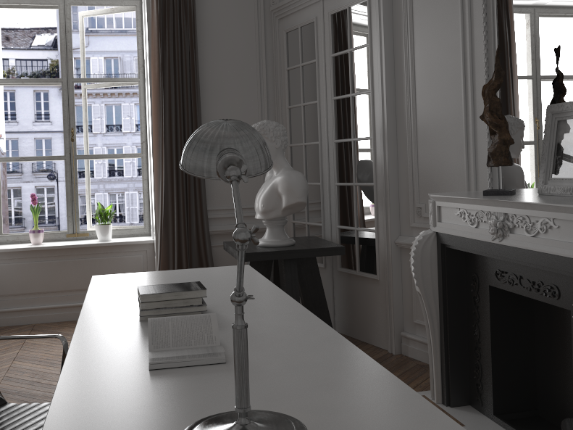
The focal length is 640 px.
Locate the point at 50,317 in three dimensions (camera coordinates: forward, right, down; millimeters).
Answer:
(5769, -2123, 916)

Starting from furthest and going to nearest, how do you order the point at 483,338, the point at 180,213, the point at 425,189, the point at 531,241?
the point at 180,213 > the point at 425,189 > the point at 483,338 > the point at 531,241

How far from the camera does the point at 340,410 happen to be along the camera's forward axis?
1.54 m

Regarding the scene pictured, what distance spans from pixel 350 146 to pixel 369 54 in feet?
2.33

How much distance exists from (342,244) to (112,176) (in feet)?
16.1

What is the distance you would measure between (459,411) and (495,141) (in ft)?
4.69

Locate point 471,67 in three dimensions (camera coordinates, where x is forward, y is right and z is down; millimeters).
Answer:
(3782, 1100, -877)

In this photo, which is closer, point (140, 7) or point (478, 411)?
point (478, 411)

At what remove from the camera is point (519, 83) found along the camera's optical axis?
3.34 meters

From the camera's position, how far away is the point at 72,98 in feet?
19.6

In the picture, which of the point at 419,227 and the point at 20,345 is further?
the point at 20,345

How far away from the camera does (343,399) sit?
1.61 metres

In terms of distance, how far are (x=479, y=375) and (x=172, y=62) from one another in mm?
3569

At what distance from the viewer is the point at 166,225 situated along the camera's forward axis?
18.1 ft

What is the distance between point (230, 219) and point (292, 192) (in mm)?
1463

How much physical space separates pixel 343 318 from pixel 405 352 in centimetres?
70

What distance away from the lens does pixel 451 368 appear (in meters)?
3.51

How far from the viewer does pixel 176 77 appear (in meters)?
5.49

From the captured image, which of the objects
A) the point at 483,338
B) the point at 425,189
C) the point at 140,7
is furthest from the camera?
the point at 140,7

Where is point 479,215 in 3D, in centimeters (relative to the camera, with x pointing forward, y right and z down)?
(311, 92, 0)

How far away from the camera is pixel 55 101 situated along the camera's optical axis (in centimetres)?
864

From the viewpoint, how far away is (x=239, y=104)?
18.8 feet

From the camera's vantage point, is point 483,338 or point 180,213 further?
point 180,213
